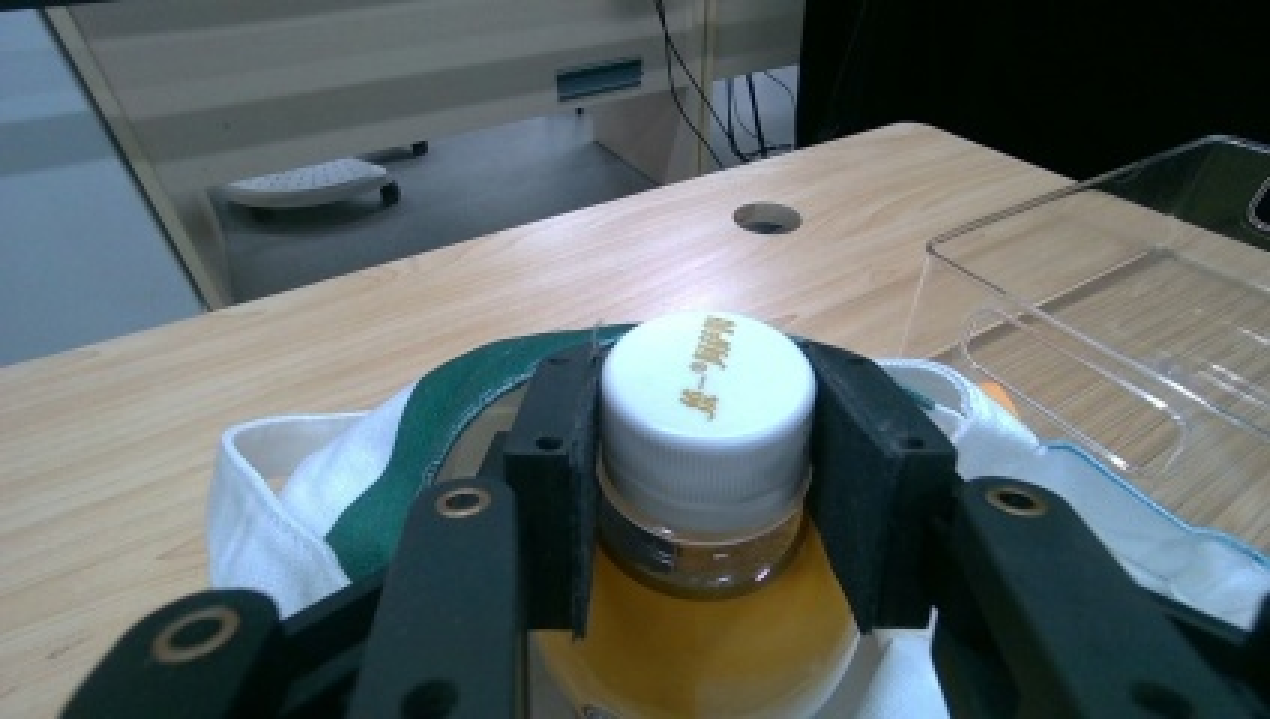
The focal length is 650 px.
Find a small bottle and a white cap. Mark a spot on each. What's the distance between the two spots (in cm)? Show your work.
Small bottle: pixel (720, 633), depth ≈ 8.5 cm
White cap: pixel (708, 384), depth ≈ 8.9 cm
Offset in the image plane ≈ 3.2 cm
Depth offset = 8.9 - 8.5 = 0.4 cm
Distance = √(offset in the image plane² + depth offset²) = √(3.2² + 0.4²) = 3.2 cm
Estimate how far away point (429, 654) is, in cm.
4.9
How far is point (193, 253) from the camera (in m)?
1.232
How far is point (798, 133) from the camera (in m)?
1.486
